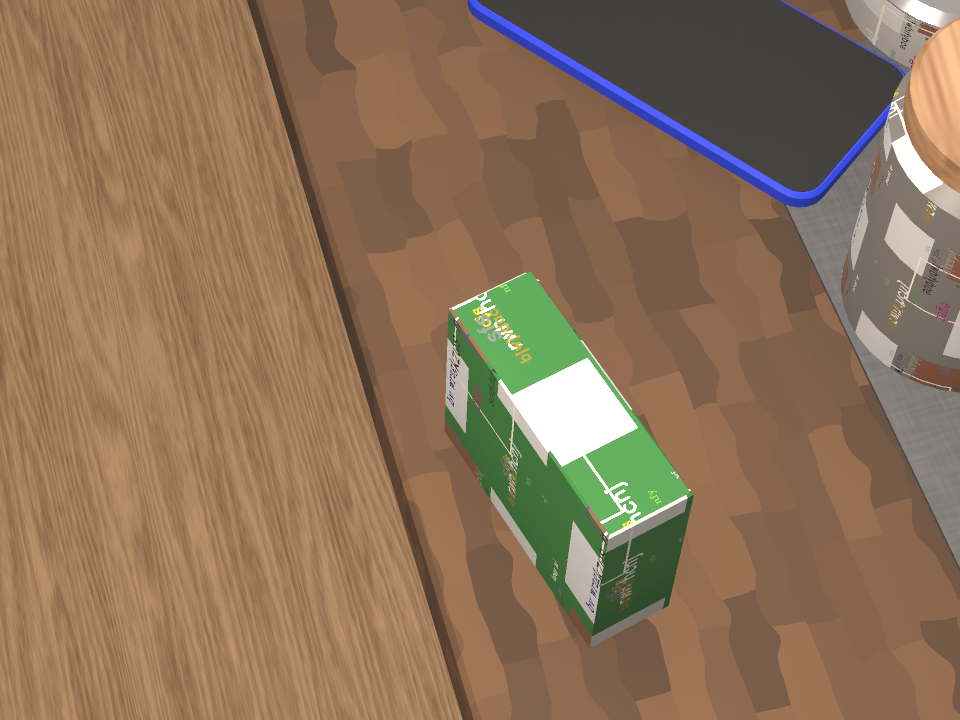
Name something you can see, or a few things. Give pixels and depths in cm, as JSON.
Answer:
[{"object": "box", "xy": [563, 458], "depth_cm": 65.6}]

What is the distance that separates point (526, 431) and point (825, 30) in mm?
249

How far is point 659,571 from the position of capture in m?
0.686

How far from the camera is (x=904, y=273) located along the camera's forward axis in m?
0.717

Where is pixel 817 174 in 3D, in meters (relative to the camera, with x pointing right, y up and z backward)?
(0.121, 0.066, -0.798)

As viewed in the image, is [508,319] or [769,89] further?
[769,89]

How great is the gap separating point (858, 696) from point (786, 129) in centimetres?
21.8

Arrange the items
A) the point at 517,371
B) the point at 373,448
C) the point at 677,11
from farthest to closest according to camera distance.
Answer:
the point at 373,448 → the point at 677,11 → the point at 517,371

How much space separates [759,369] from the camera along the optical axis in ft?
2.508

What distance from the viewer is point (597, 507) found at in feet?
2.125

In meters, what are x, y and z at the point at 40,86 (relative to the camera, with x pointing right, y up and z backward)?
(-0.338, 0.211, -1.713)

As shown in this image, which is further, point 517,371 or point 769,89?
point 769,89

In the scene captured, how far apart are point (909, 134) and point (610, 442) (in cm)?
13.5

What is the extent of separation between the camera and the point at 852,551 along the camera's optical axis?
0.728m

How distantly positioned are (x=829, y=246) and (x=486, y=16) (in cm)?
15.7

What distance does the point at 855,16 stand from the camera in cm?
83.9

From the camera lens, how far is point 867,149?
2.673ft

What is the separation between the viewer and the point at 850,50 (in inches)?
32.64
